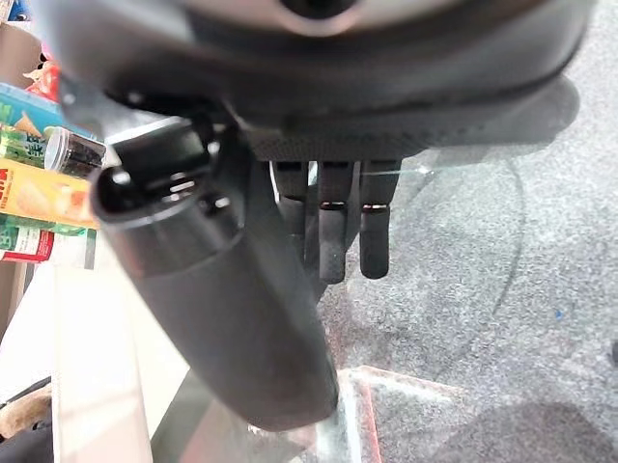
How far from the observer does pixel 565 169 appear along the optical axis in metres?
0.416

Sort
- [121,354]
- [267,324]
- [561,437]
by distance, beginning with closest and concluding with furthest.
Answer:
[267,324] → [121,354] → [561,437]

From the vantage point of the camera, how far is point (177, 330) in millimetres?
73

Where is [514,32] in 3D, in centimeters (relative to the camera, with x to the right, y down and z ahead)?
(3.0, -3.0, 4.3)

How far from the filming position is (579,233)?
394mm

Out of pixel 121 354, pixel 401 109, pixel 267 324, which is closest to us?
pixel 401 109

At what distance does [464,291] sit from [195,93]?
493 millimetres

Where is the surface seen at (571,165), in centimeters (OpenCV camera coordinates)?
(37.3, -10.5, 41.3)

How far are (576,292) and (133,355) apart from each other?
543 mm

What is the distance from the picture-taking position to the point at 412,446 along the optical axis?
448 millimetres

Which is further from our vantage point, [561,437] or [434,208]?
[434,208]

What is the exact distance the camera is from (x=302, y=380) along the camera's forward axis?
0.094 metres

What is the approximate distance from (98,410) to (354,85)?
1.042ft

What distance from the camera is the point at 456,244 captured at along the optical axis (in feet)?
1.563

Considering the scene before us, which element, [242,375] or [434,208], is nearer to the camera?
[242,375]

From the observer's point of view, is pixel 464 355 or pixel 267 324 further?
pixel 464 355

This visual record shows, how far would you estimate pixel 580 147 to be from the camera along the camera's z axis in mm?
410

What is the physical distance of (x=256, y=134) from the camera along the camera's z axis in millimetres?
64

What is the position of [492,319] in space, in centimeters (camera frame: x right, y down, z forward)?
(27.0, 11.7, 42.7)

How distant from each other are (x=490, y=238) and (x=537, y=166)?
125 mm

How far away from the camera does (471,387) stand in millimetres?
424

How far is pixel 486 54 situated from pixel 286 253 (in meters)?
0.060

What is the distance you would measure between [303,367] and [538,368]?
0.447 metres
